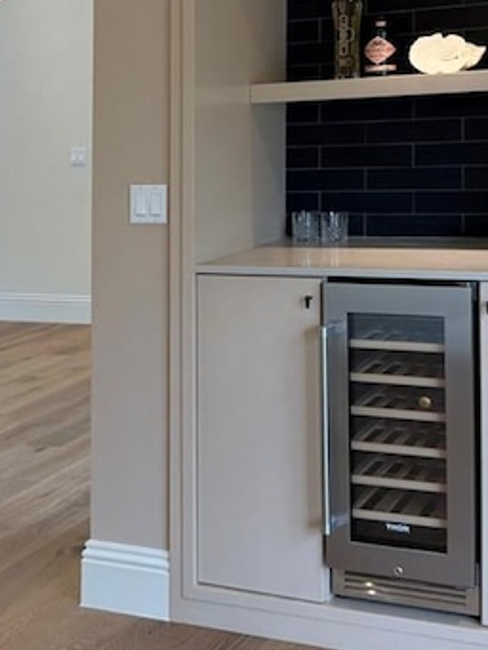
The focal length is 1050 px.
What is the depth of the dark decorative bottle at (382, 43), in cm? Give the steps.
Edges: (380, 18), (380, 76)
True span ≈ 17.1 cm
Span in the image = 76 - 18 = 58 px
Distance from the camera = focal length × true span / span in the image = 1050 × 17.1 / 58 = 309.6 cm
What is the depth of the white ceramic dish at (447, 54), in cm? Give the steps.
Edges: (408, 52), (485, 52)
True span ≈ 22.2 cm
Span in the image = 485 - 408 = 77 px
Distance from the camera = focal length × true span / span in the image = 1050 × 22.2 / 77 = 302.7 cm
